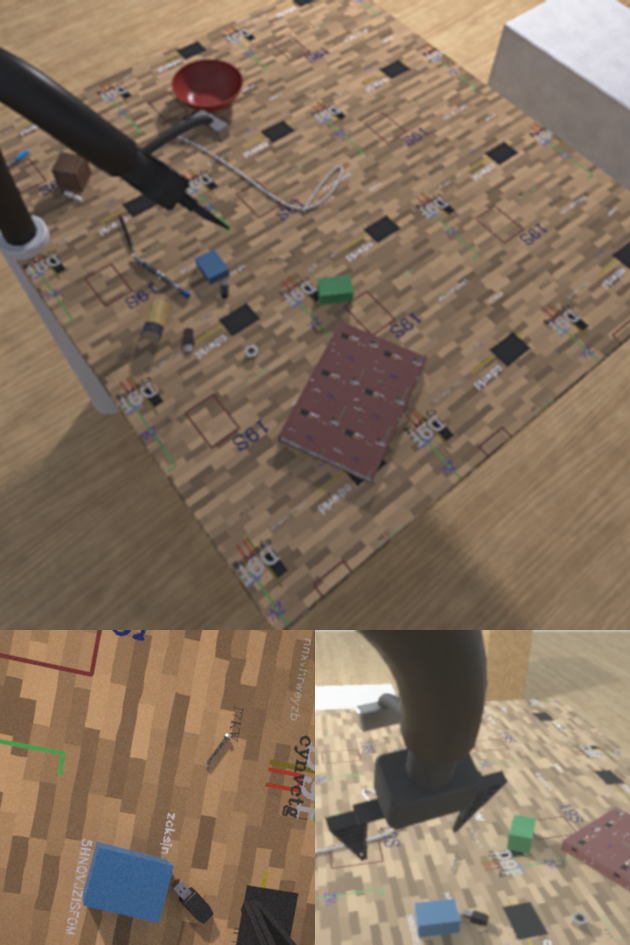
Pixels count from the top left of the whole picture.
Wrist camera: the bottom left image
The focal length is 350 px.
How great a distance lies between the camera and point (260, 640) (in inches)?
10.65

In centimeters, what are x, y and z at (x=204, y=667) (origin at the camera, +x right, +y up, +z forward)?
(3.3, 8.7, 26.1)

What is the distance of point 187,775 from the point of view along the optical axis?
0.260 meters

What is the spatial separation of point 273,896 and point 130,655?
20.6 cm

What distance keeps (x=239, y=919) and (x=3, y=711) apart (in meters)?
0.227

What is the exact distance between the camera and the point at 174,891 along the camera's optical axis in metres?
0.261

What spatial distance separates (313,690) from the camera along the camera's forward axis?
0.923 ft

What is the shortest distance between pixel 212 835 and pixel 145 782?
0.063 metres

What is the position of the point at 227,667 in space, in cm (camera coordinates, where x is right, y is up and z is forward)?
(5.0, 8.7, 26.5)

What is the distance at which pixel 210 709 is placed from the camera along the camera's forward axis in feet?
0.863

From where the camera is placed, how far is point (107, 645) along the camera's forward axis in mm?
244

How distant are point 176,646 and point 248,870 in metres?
0.172

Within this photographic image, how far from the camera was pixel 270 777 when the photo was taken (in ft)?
0.903

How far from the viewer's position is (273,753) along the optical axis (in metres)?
0.275

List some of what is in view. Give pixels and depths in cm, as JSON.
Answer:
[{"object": "block", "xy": [127, 882], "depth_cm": 23.1}, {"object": "bolt", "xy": [219, 748], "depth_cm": 26.1}, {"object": "plug", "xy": [192, 901], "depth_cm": 25.1}]
